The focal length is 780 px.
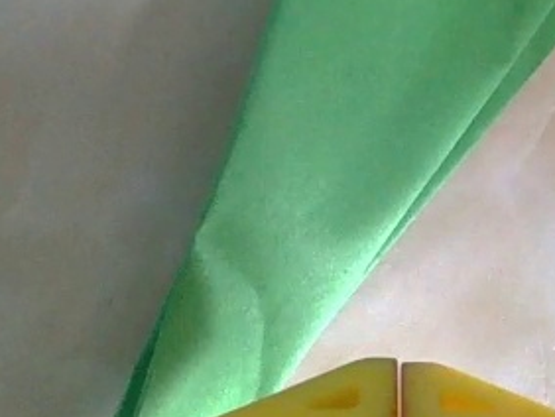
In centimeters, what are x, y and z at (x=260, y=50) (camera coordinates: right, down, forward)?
(-0.2, -1.9, 9.5)

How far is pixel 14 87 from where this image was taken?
8.6 centimetres

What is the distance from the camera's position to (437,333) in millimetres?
119

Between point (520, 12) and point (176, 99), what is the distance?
0.052m

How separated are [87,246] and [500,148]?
0.060 metres

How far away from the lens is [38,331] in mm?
95

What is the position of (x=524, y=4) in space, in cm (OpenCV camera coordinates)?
(3.6, -3.0, 10.7)

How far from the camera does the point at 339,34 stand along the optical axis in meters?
0.098

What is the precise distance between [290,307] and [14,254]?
0.035 meters

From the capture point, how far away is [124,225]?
95mm

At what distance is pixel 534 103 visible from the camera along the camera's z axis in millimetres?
114

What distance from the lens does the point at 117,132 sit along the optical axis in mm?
92

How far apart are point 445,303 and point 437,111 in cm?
3.1

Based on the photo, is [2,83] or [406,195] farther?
[406,195]

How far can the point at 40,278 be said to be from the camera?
9.3 centimetres

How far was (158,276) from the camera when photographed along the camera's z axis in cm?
9.9

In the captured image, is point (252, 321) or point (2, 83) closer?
point (2, 83)

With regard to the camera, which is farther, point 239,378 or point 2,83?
point 239,378

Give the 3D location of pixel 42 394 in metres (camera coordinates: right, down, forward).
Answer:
(-0.027, 0.021, 0.098)

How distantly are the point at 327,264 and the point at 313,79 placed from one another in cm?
2.6
